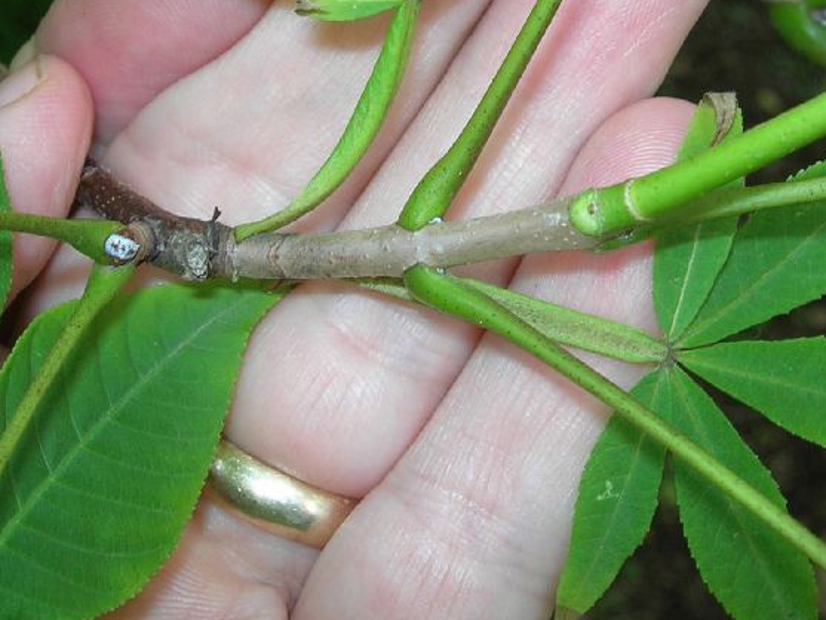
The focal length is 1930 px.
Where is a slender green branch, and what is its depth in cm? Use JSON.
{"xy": [556, 322], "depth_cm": 26.1}
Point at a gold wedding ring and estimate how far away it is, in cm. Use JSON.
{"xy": [276, 497], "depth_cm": 30.7}
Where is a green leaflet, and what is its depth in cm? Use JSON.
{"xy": [95, 463], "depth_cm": 25.5}
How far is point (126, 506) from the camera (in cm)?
25.4
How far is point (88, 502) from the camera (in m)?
0.253
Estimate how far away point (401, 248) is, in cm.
25.6
